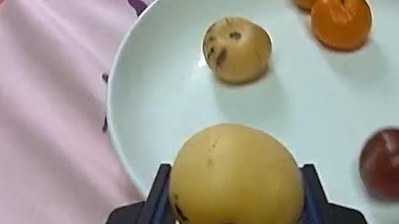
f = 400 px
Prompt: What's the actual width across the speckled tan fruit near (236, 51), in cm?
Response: 4.7 centimeters

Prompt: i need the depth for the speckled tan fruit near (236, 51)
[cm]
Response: 25.9 centimeters

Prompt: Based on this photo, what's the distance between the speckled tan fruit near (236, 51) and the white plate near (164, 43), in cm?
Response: 6.1 centimeters

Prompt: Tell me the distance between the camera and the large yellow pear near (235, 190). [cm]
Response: 9.3 centimeters

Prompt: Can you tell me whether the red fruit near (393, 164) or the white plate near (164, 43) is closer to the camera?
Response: The red fruit

